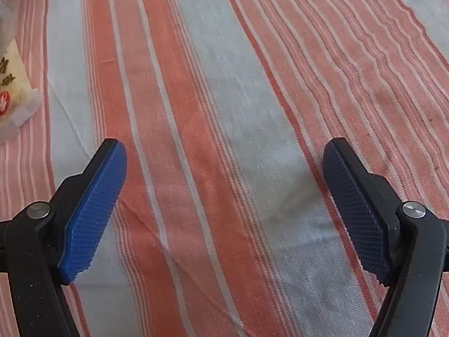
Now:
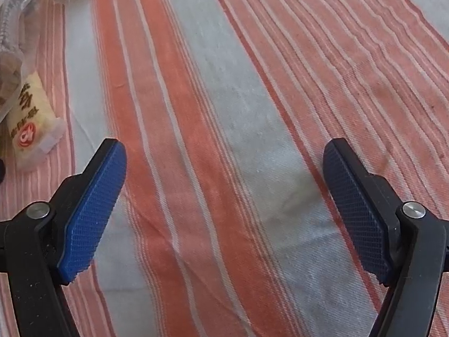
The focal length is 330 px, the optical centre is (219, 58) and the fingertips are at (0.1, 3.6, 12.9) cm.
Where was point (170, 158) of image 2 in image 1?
[162, 147]
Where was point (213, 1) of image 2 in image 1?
out of view
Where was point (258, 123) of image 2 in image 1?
[260, 119]
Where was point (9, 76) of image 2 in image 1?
out of view
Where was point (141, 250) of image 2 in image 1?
[125, 244]
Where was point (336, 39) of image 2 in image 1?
[342, 42]
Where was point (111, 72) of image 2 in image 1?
[98, 46]
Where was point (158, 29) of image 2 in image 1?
[155, 8]
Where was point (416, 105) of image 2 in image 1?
[416, 116]
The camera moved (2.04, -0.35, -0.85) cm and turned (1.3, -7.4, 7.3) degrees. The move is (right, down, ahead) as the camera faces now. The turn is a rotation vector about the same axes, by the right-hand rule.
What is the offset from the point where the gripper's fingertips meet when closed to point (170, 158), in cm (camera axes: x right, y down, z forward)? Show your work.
Same point in image 1: (162, 147)
Lens distortion: small
With the camera's turn undone = (162, 147) rotated by (-1.3, 7.4, -7.3) degrees = (217, 158)
Shift in x = 217 − 170 = 47 px
Pixels from centre = 217 − 219 = -2 px
Depth = (focal length × move right − pixels from centre × move ahead) / shift = (330 × 2.04 − (-2) × (-0.85)) / 47 = (673.2 − 1.7) / 47 = 671.5 / 47 = 14.3 cm
Right of the camera ≈ -2.2 cm
Down from the camera ≈ 4.5 cm
From the fingertips = (right, down, depth) − fingertips = (-2.2, 4.5, 14.3) − (0.1, 3.6, 12.9) = (-2.3, 0.9, 1.4) cm
If I closed now, would that point be between the fingertips? maybe
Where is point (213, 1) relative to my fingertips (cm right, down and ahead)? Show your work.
Same point in image 1: out of view, so can't triangulate
Depth by eye ≈ 18.7 cm
Right of the camera = (x − centre x) × depth / focal length = (213 − 219) × 18.7 / 330 = -0.3 cm
Down from the camera = (y − centre y) × depth / focal length = (1 − 58) × 18.7 / 330 = -3.2 cm
From the fingertips = (right, down, depth) − fingertips = (-0.3, -3.2, 18.7) − (0.1, 3.6, 12.9) = (-0.4, -6.8, 5.8) cm
If I closed now, would that point be between the fingertips? no
